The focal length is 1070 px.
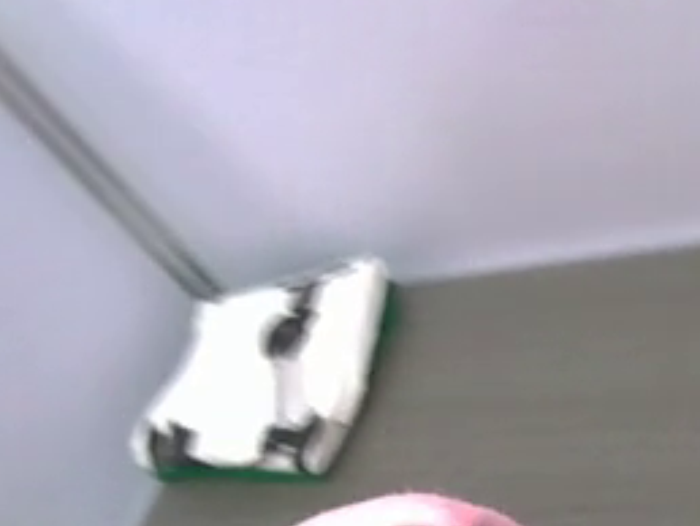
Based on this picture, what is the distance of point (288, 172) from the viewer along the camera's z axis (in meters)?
1.076

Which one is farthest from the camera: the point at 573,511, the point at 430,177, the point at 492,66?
the point at 430,177

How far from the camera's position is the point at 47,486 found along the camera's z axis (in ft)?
3.523

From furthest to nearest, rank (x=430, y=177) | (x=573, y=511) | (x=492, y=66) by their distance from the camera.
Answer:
(x=430, y=177) → (x=492, y=66) → (x=573, y=511)

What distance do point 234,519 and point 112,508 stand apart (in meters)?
0.191

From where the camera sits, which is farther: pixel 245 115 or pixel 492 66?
pixel 245 115

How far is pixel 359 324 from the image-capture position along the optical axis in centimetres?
101.7

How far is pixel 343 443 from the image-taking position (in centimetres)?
98.8

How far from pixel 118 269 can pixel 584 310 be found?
51.6 centimetres

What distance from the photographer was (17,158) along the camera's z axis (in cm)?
110.5

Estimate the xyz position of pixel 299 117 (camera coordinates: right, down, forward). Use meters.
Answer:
(-0.043, -0.129, 1.011)

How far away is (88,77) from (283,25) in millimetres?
237

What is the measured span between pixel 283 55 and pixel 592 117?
272mm

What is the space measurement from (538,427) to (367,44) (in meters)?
0.348

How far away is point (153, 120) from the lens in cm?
108.8

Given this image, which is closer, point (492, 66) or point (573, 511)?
point (573, 511)

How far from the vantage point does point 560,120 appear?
0.900m

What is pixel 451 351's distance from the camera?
996 millimetres

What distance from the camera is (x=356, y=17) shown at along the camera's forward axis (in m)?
0.900

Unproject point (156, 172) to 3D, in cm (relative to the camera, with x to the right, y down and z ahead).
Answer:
(-19.7, -9.0, 115.3)

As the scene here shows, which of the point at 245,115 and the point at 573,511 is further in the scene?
the point at 245,115

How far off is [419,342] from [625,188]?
0.815 ft

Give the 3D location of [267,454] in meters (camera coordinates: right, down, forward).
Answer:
(-0.074, 0.175, 0.970)
